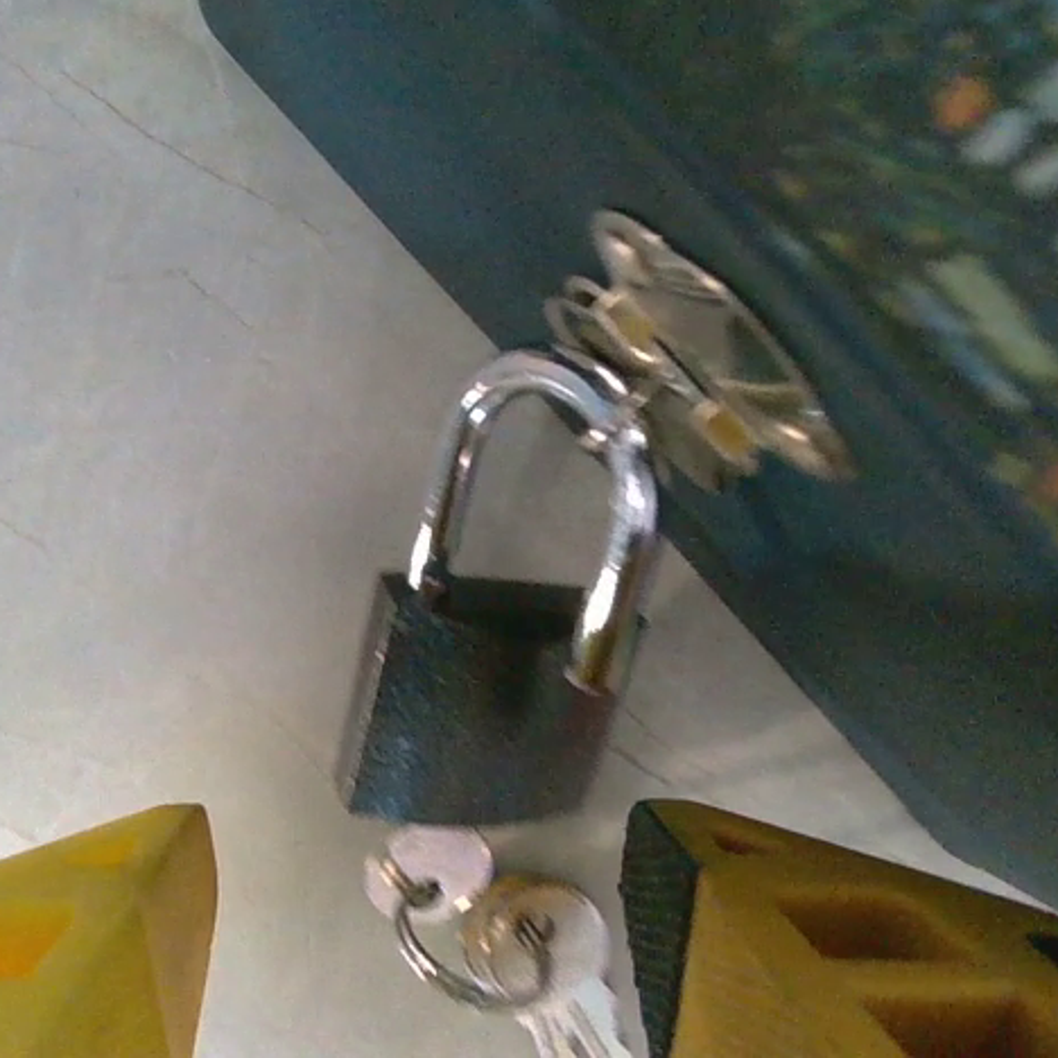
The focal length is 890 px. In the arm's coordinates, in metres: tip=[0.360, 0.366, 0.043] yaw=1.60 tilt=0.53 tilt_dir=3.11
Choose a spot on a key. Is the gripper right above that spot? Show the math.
Key: at (451, 860)
Spot straight below the gripper: (419, 832)
Gap right in the image ~ 0.005 m
Gap up in the image ~ -0.009 m
Image right, in the arm's axes = (cos(yaw), sin(yaw)) = (cos(1.60), sin(1.60)) = (-0.029, 1.000)
Image up, in the arm's axes = (-sin(yaw), cos(yaw)) = (-1.000, -0.029)
Move = gap right * image right + gap up * image up = 0.005 * (-0.029, 1.000) + (-0.009) * (-1.000, -0.029) = (0.009, 0.005) m
Goal = tip + move = (0.360, 0.366) + (0.009, 0.005) = (0.369, 0.371) m
Length of the move = sqrt(0.009**2 + 0.005**2) = 0.010 m
Lined up (within 0.02 m)? 0.010 < 0.02, so yes
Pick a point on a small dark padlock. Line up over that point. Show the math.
Small dark padlock: at (491, 679)
Spot straight below the gripper: (419, 832)
Gap right in the image ~ 0.009 m
Gap up in the image ~ 0.018 m
Image right, in the arm's axes = (cos(yaw), sin(yaw)) = (cos(1.60), sin(1.60)) = (-0.029, 1.000)
Image up, in the arm's axes = (-sin(yaw), cos(yaw)) = (-1.000, -0.029)
Move = gap right * image right + gap up * image up = 0.009 * (-0.029, 1.000) + 0.018 * (-1.000, -0.029) = (-0.018, 0.008) m
Goal = tip + move = (0.360, 0.366) + (-0.018, 0.008) = (0.342, 0.374) m
Length of the move = sqrt((-0.018)**2 + 0.008**2) = 0.01970 m
Lined up before the move (within 0.02 m)? 0.01970 < 0.02, so yes
